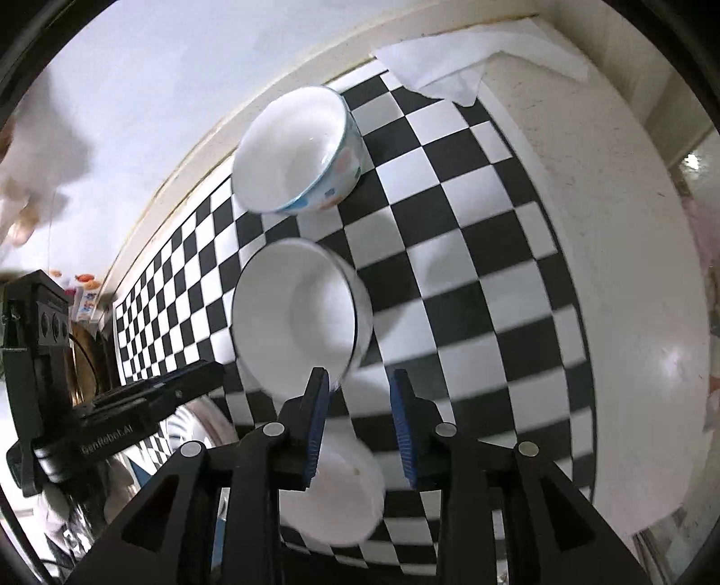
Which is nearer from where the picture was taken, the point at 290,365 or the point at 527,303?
the point at 527,303

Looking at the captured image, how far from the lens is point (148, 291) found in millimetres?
428

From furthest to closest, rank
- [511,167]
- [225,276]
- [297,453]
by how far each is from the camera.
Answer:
[225,276] → [511,167] → [297,453]

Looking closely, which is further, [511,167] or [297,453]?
[511,167]

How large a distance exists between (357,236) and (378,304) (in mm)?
59

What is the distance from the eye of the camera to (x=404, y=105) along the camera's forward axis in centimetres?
20.1

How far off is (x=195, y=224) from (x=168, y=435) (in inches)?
12.85

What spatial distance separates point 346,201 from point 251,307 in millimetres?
120

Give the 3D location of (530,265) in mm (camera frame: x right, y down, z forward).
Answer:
(119, -28, 163)

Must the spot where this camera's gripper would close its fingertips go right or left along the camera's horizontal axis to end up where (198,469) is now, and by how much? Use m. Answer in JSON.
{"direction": "left", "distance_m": 0.045}

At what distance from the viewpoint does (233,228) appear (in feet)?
0.973

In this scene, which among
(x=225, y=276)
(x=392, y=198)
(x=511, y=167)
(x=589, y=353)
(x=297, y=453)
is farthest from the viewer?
(x=225, y=276)

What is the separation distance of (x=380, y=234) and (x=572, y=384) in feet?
0.614

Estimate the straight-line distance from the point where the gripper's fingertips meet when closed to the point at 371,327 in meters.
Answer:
0.086

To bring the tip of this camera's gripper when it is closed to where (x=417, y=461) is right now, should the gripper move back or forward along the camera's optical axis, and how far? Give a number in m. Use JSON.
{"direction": "back", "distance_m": 0.062}

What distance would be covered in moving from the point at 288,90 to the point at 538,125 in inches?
10.21

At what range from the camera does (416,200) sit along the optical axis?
0.200 meters

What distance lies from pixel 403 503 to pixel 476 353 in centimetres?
15.5

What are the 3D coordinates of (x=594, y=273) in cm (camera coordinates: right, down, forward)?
(16.5, -2.2, 14.0)

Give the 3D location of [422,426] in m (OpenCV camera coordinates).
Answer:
(0.020, 0.039, 0.081)

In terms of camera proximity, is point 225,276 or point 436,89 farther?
point 225,276

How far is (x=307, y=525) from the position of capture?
194 mm

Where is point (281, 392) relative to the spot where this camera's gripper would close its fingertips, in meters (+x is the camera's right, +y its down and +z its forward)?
(-0.056, 0.026, 0.058)

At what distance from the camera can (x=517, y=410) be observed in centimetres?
16.6

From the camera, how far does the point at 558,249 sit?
15.3 cm

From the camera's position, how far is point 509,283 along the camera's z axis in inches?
6.73

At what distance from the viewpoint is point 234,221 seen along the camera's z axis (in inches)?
11.70
